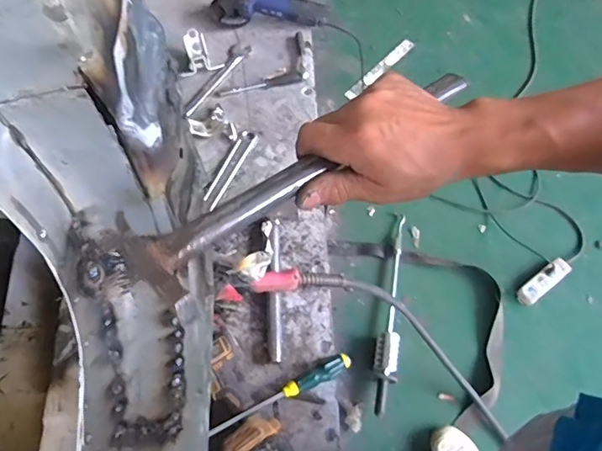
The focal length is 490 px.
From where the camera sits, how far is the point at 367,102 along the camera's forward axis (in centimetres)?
34.4

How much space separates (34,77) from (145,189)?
0.107m

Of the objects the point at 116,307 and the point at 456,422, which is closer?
the point at 116,307

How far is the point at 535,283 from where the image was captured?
1.438 meters

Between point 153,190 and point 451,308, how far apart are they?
4.086 ft

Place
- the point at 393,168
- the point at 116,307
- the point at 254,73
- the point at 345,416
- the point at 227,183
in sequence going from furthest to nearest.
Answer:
the point at 345,416 > the point at 254,73 > the point at 227,183 > the point at 116,307 > the point at 393,168

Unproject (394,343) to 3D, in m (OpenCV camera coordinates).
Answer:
(0.263, 0.331, 1.367)

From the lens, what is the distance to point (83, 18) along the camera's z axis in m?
0.257

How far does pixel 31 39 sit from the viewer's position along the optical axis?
0.250 m

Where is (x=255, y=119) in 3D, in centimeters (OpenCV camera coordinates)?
(-10.5, -24.3, 112.2)

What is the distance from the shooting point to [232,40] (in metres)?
1.234

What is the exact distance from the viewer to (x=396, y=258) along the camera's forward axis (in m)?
1.533

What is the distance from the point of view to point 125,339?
0.420m

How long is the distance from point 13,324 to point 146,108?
371mm

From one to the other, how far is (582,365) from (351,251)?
0.730 meters

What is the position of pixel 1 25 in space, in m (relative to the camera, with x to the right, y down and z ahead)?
(-0.149, -0.099, 0.242)

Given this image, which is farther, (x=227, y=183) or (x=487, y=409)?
(x=487, y=409)

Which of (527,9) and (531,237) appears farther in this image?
(527,9)

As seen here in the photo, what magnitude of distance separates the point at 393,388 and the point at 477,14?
147.0cm

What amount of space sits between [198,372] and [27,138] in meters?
0.264

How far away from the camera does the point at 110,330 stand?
1.354 feet

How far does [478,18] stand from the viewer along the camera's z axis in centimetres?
191.8

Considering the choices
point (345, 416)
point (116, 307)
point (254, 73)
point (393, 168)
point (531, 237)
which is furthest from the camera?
point (531, 237)
